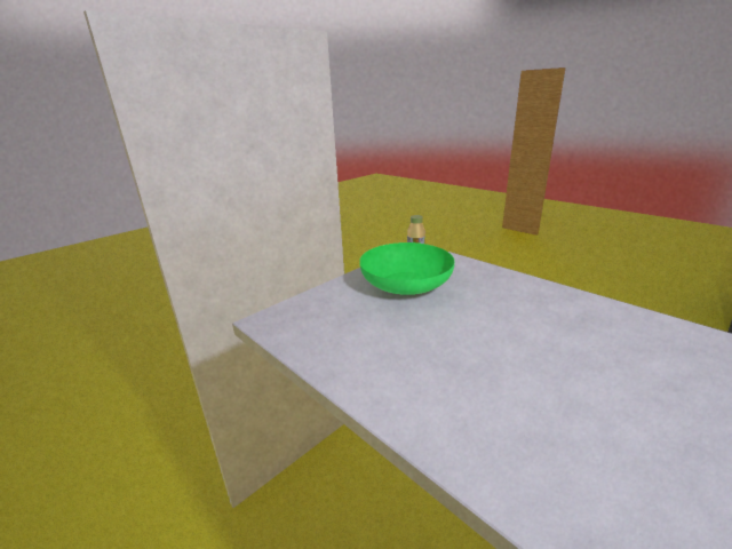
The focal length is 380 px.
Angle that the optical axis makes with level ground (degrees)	26
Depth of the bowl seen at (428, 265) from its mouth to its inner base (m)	0.058
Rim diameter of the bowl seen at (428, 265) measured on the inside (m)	0.207
